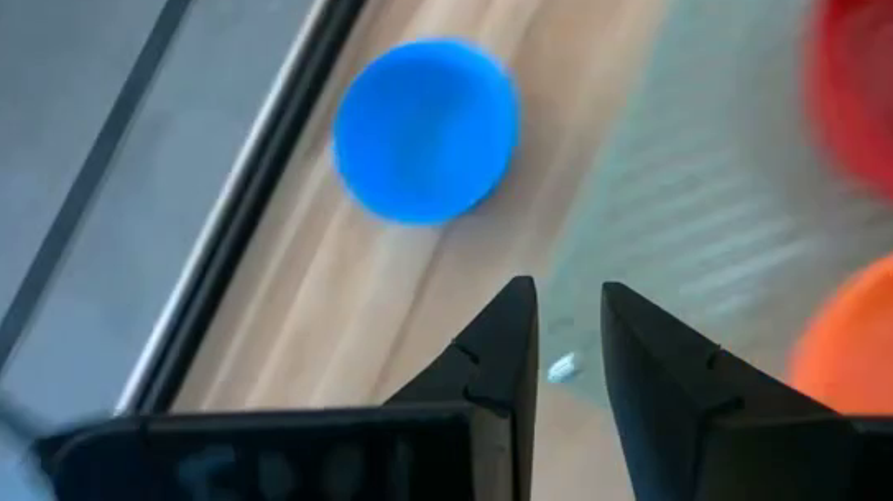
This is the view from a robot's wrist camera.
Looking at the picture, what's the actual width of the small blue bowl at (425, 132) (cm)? 12.2 cm
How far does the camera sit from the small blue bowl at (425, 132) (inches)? 15.1 in
